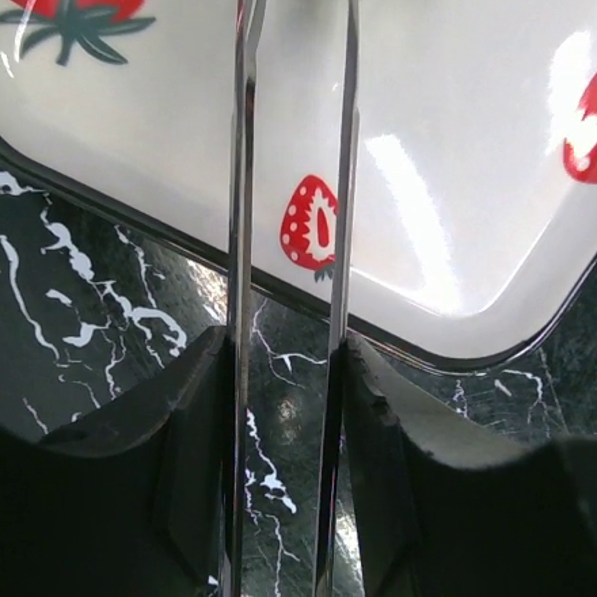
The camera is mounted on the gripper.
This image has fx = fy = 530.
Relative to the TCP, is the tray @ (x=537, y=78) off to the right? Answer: Yep
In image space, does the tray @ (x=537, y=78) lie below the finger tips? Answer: Nope
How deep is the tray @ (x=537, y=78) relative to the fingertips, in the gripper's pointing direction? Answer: 11.0 centimeters
